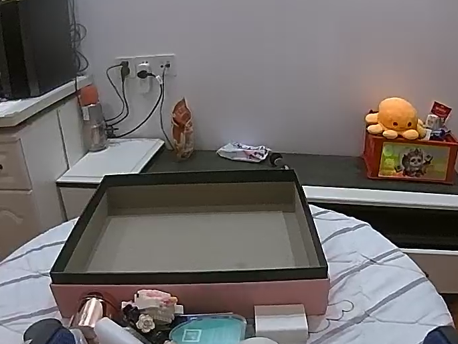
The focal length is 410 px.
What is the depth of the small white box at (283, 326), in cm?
38.7
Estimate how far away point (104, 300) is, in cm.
38.6
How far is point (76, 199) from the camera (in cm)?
140.1
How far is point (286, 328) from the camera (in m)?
0.37
